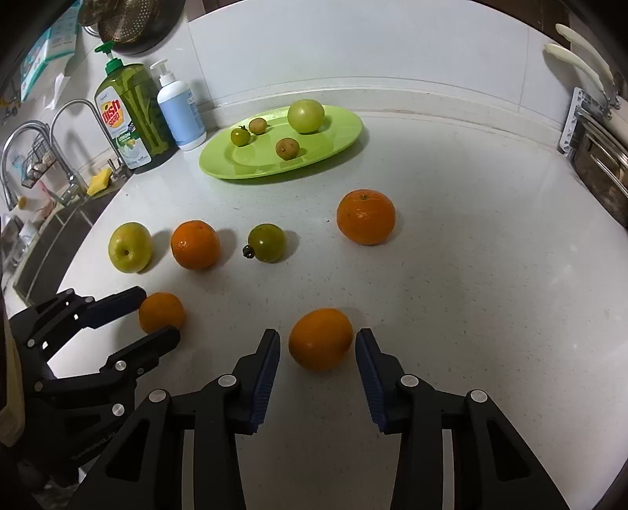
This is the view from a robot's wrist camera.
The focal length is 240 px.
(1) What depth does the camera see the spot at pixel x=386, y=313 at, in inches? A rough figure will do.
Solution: About 6 in.
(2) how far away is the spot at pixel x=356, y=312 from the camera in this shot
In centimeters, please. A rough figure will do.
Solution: About 15 cm.
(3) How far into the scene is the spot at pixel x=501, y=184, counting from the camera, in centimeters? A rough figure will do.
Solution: About 20 cm.
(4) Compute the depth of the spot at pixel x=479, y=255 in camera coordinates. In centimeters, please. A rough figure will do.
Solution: About 16 cm.
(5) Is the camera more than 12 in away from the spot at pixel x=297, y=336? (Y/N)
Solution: N.
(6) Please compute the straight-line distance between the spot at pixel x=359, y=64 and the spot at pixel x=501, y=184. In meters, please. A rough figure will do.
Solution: About 0.28 m.
